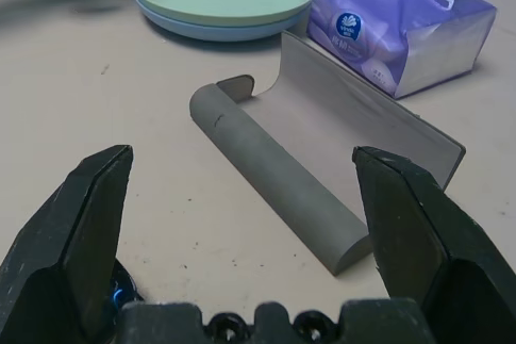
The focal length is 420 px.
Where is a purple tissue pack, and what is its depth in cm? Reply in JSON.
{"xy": [408, 41], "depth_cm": 30.8}
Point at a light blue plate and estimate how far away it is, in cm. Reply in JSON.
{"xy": [218, 34], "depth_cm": 37.2}
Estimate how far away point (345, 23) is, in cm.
35.1
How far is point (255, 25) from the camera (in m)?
0.367
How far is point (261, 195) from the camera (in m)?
0.254
